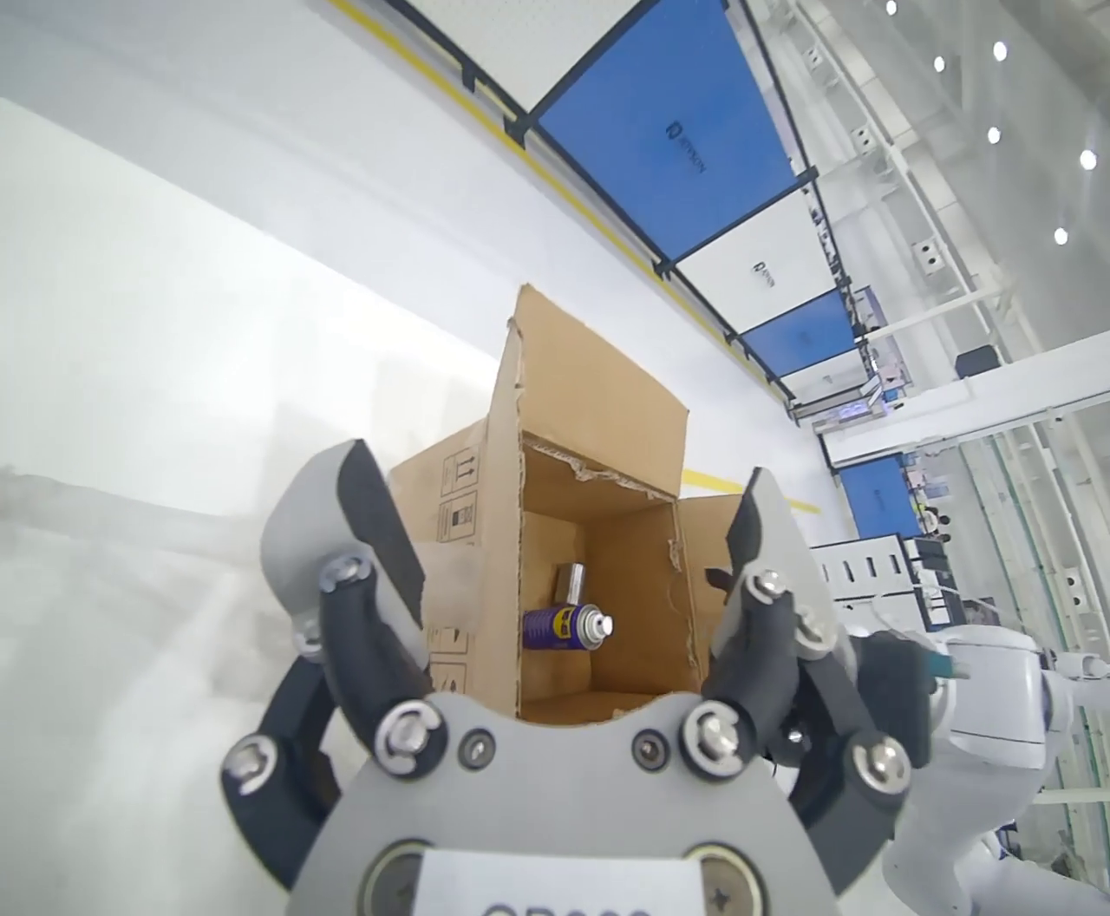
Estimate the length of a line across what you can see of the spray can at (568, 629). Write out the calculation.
Real span: about 4.6 cm
Endpoints: (568, 605), (568, 650)
Span in pixels = 650 - 605 = 45 px
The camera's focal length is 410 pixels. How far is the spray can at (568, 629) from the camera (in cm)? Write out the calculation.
Depth = focal length * real span / span in pixels = 410 * 4.6 / 45 = 41.9 cm
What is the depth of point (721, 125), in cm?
207.1
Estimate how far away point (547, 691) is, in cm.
48.0
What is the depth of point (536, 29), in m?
1.616
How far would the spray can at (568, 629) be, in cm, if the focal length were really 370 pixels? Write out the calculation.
Depth = focal length * real span / span in pixels = 370 * 4.6 / 45 = 37.8 cm
